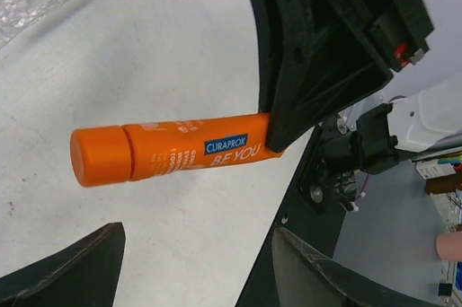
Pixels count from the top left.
Question: depth of the tube
a) 17 cm
b) 9 cm
Answer: a

Question: For the next grasp on the tube, shift left or shift right?
a) left
b) right
Answer: a

